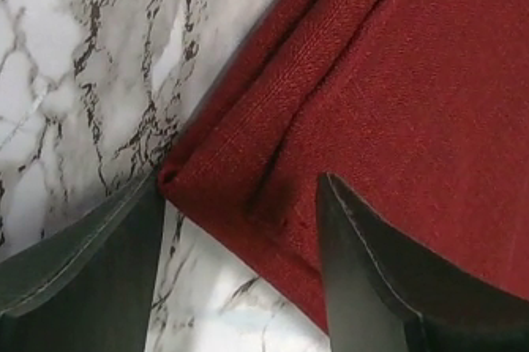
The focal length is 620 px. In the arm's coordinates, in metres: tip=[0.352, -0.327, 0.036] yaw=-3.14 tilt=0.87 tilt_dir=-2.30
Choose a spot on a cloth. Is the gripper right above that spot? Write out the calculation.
Cloth: at (461, 57)
Where the gripper would land: (205, 173)
Error right in the picture ≈ 0.106 m
Error up in the picture ≈ 0.018 m
Picture right, in the arm's axes = (cos(yaw), sin(yaw)) = (cos(-3.14), sin(-3.14)) = (-1.000, -0.002)
Picture up, in the arm's axes = (-sin(yaw), cos(yaw)) = (0.002, -1.000)
Move = error right · picture right + error up · picture up = 0.106 · (-1.000, -0.002) + 0.018 · (0.002, -1.000) = (-0.106, -0.018) m
Target = tip + move = (0.352, -0.327) + (-0.106, -0.018) = (0.246, -0.345) m
Length of the move = √((-0.106)² + (-0.018)²) = 0.108 m
Lined up (within 0.02 m)? 0.108 ≥ 0.02, so no
